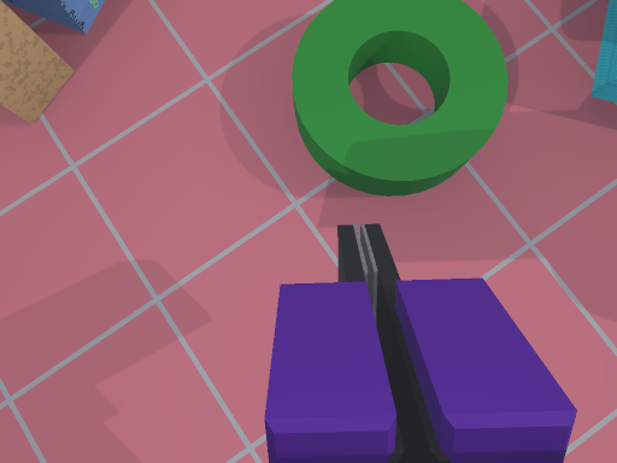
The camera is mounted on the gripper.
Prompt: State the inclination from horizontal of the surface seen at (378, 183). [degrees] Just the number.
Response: 89

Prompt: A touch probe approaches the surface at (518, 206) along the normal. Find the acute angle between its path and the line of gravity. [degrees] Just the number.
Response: 0

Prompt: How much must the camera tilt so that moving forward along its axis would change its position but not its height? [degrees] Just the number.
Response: 80

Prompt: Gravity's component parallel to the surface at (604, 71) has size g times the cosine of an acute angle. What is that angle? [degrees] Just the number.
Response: 0

